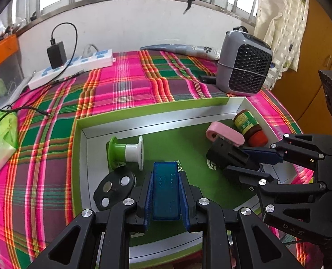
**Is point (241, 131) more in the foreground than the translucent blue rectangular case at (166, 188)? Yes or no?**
No

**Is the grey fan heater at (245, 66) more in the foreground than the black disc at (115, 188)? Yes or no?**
No

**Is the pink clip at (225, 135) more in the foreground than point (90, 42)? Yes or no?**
Yes

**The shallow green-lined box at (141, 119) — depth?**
160 mm

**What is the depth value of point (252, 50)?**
167 mm

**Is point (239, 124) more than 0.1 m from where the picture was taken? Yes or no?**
Yes

